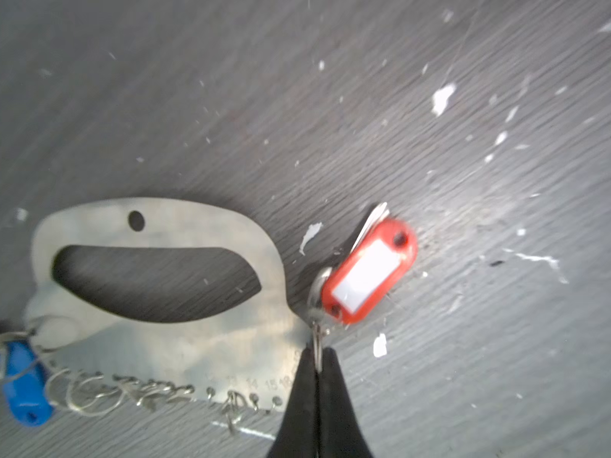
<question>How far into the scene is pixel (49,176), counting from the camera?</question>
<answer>about 4.7 in</answer>
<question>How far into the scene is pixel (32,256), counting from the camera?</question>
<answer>about 4.9 in</answer>
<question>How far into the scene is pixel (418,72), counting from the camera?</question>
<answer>about 3.8 in</answer>
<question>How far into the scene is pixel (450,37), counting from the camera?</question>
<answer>about 3.7 in</answer>
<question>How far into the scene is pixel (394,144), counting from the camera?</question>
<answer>about 4.1 in</answer>
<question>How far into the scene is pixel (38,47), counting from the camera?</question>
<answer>about 4.2 in</answer>
